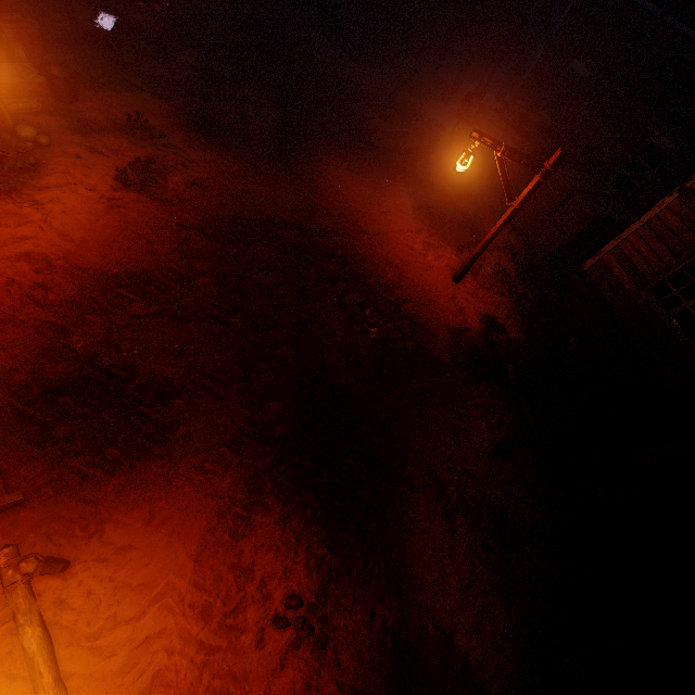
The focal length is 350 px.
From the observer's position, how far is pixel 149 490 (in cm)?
450

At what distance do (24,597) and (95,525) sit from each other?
3.62 feet

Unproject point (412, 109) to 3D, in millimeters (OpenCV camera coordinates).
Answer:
(2509, -9255, 13492)

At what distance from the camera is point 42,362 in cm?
488

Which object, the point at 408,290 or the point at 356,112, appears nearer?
the point at 408,290

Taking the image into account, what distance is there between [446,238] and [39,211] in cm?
892

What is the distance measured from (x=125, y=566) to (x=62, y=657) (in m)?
0.85

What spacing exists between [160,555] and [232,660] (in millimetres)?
1433

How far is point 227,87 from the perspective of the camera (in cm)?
1014

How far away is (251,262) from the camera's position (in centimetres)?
700

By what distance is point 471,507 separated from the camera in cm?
575

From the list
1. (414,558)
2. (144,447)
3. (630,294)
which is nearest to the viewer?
(144,447)

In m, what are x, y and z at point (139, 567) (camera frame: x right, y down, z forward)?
(-2.44, 2.58, 4.07)

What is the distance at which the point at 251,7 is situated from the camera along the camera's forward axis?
540 inches

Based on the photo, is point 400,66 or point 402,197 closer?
point 402,197

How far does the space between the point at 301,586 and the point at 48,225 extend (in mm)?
7099

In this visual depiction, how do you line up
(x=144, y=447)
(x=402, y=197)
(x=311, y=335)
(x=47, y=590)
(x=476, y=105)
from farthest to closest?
(x=476, y=105), (x=402, y=197), (x=311, y=335), (x=144, y=447), (x=47, y=590)

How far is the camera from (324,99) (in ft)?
38.1

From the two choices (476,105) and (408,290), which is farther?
(476,105)

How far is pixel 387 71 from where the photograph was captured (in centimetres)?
1437

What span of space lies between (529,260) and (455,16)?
1350 centimetres

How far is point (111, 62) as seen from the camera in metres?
8.99

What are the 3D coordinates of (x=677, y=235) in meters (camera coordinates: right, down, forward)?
(6.60, -2.25, 6.96)
